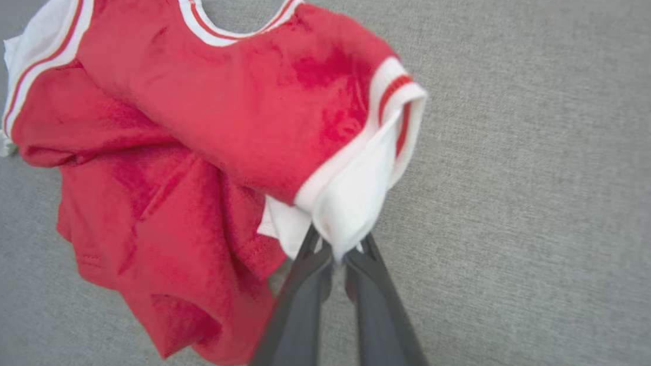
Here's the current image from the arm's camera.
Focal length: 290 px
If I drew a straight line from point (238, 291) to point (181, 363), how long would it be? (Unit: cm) 7 cm
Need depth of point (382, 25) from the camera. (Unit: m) 0.19 m
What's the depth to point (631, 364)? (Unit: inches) 5 in
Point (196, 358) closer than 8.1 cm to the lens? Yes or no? No
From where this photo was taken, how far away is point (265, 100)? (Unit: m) 0.12 m
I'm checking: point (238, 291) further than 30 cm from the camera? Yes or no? No
